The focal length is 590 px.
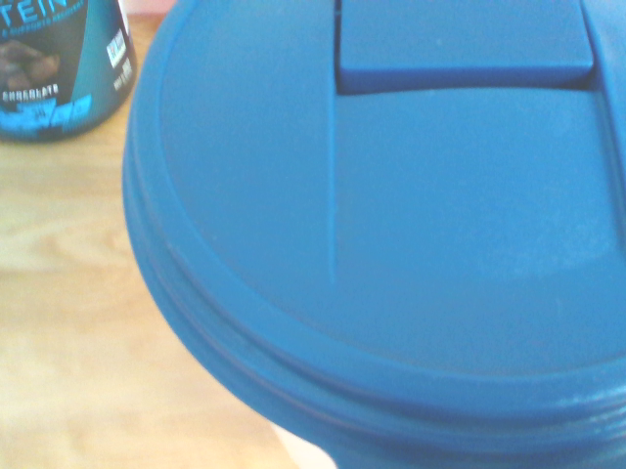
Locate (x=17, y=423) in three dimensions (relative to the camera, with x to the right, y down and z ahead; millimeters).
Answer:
(-161, 106, 325)

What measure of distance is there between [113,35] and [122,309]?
17.8 cm

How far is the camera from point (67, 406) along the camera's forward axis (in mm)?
332

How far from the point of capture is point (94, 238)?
0.386m

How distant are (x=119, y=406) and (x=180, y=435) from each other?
3.8cm

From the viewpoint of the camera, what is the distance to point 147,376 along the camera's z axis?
343 mm

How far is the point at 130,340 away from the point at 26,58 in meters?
0.179

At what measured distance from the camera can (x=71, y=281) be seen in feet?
1.213

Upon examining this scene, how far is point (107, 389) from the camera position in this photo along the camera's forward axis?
0.338 m

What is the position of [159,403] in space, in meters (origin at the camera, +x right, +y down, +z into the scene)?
(-0.087, 0.098, 0.336)

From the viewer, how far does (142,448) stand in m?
0.324

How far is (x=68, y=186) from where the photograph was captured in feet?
1.330

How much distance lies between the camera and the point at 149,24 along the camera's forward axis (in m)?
0.489

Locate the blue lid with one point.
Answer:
(391,225)

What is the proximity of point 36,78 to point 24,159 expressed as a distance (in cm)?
7.0

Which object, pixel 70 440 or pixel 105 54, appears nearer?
pixel 70 440
